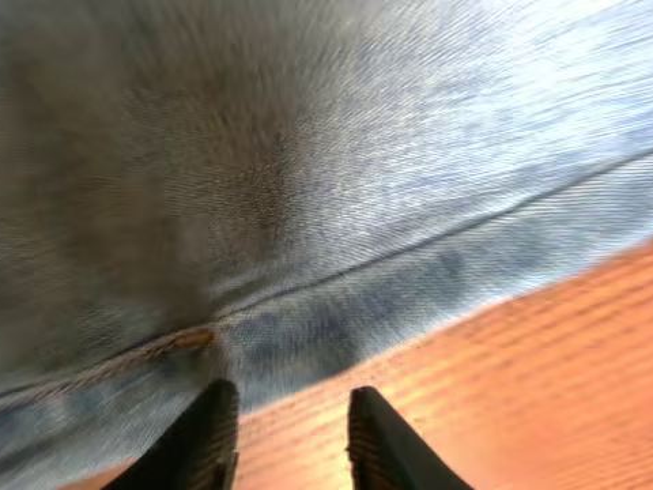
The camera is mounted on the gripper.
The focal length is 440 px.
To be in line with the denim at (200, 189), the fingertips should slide 19 millimeters left.
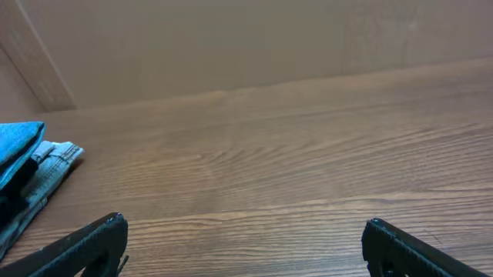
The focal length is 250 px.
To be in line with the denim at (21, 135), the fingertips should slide 294 millimeters left.
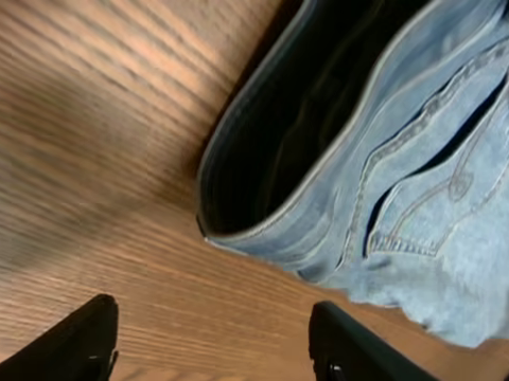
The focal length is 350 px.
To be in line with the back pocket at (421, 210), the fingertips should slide 142 millimeters right.
